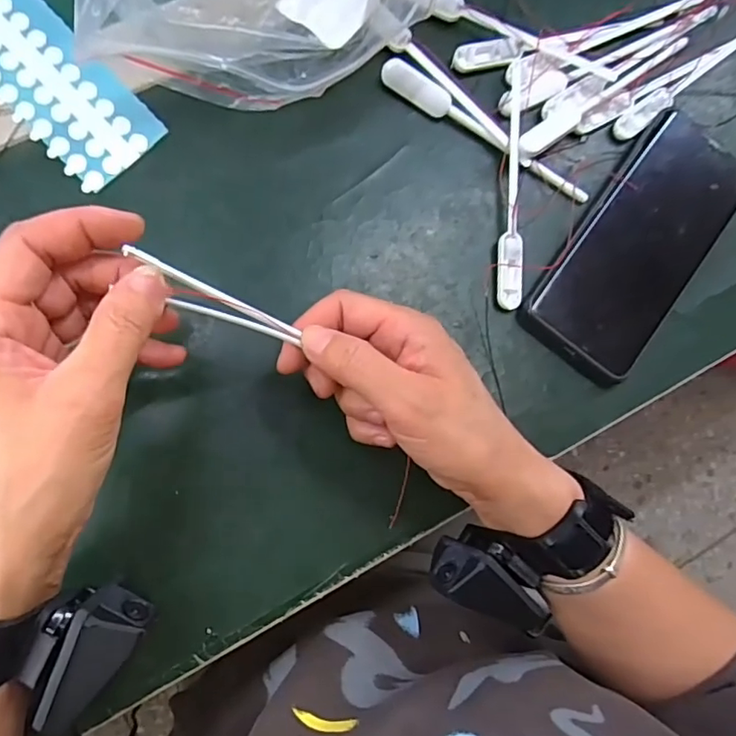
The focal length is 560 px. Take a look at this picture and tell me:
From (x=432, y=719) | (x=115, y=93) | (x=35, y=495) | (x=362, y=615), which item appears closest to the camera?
(x=35, y=495)

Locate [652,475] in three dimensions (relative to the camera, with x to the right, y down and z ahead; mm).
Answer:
(563, 224, 1154)

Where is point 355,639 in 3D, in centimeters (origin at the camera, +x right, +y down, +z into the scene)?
(-0.9, 17.5, 33.7)

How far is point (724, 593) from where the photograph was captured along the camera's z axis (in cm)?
121.0

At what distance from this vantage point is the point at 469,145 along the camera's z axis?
366 mm

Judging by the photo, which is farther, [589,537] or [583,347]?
[583,347]

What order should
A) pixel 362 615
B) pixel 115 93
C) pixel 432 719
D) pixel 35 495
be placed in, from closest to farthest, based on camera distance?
1. pixel 35 495
2. pixel 432 719
3. pixel 115 93
4. pixel 362 615

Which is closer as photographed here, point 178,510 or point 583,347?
point 178,510

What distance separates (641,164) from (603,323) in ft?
0.34

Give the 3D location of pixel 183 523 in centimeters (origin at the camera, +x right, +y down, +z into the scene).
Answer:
(-10.2, 8.7, 29.0)

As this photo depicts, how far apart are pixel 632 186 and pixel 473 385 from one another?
196mm

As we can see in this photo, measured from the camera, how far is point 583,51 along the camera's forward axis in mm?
387

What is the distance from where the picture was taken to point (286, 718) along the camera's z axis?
0.28m

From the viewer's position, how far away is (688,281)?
37.1 centimetres

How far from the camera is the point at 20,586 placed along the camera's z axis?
18.9 cm

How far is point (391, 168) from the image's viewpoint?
35.4 centimetres

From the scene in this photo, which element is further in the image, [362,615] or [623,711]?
[362,615]

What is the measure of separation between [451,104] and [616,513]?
0.828ft

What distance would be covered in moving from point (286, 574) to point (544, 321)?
213 mm

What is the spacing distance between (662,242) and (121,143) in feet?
1.07

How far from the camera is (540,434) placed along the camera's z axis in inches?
13.67

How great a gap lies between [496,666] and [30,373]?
11.06 inches

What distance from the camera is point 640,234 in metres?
0.37
